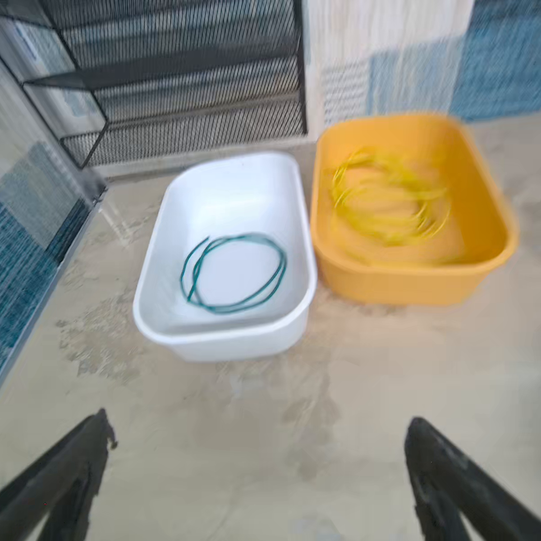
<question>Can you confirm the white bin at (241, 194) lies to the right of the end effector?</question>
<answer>no</answer>
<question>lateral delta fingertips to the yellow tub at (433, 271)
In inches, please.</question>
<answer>right: 5.5 inches</answer>
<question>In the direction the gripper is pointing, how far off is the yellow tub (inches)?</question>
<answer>5.6 inches</answer>
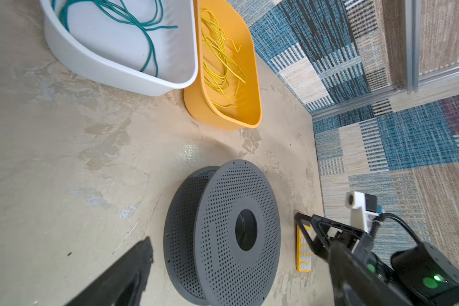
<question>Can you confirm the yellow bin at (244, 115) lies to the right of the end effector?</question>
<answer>yes</answer>
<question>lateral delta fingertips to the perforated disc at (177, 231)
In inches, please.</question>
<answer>left: 3.4 inches</answer>
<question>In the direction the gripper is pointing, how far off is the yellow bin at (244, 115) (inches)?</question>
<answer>13.4 inches</answer>
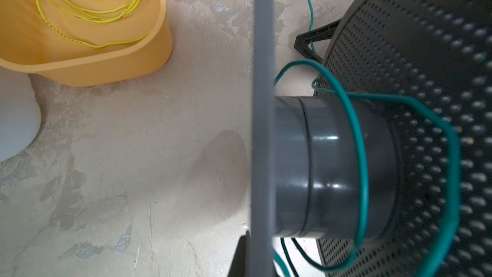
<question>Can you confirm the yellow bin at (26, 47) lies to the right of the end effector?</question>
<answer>no</answer>
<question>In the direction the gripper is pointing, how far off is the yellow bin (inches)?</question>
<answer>6.5 inches</answer>
